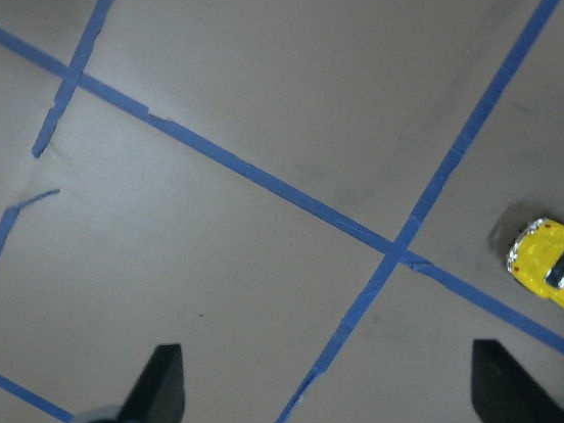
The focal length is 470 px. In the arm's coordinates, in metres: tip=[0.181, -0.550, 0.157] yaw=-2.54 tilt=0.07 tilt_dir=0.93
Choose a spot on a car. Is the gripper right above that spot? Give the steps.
Car: pixel (554, 260)
Spot straight below the gripper: (324, 237)
Gap right in the picture ≈ 0.142 m
Gap up in the picture ≈ -0.007 m
Picture right, in the arm's axes = (cos(yaw), sin(yaw)) = (cos(-2.54), sin(-2.54)) = (-0.824, -0.566)
Picture up, in the arm's axes = (-sin(yaw), cos(yaw)) = (0.566, -0.824)
Move = gap right × picture right + gap up × picture up = 0.142 × (-0.824, -0.566) + (-0.007) × (0.566, -0.824) = (-0.121, -0.075) m
Goal = tip + move = (0.181, -0.550) + (-0.121, -0.075) = (0.060, -0.625) m
Length of the move = √((-0.121)² + (-0.075)²) = 0.142 m
Lined up (within 0.02 m)? 0.142 ≥ 0.02, so no
